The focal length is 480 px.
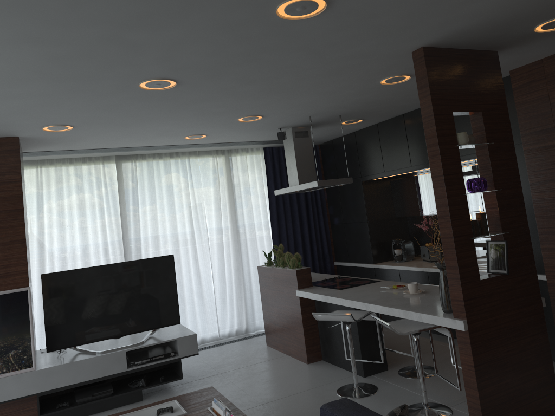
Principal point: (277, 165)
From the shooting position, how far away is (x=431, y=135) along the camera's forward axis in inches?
125

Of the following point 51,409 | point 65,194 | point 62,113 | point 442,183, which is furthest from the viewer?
point 65,194

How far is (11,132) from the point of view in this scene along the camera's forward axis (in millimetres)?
4173

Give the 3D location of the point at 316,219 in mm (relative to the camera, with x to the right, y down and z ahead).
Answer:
(589, 807, 7177)

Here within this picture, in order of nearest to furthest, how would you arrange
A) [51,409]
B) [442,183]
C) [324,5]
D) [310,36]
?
[324,5] → [310,36] → [442,183] → [51,409]

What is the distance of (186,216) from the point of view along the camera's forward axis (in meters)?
6.42

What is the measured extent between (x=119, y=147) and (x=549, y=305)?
15.1 feet

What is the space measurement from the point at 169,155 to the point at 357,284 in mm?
3051

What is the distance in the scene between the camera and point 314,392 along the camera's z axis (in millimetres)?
4153

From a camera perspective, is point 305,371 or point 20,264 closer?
point 20,264

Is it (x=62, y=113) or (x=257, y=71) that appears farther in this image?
(x=62, y=113)

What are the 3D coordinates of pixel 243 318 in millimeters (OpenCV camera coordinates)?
(-467, 2078, 6500)

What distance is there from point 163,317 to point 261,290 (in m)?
1.44

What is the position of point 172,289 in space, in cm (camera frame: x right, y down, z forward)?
(-107, 127, 488)

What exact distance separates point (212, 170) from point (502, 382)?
4.51 m

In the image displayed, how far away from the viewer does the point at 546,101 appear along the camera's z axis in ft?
12.8

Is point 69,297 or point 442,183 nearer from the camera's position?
point 442,183

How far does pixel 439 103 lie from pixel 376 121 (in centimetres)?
272

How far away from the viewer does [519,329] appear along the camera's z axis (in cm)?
319

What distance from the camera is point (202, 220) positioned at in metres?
6.48

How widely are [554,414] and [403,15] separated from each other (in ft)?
9.25

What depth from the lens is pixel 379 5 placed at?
2.44m

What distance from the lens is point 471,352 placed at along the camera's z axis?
9.82 ft
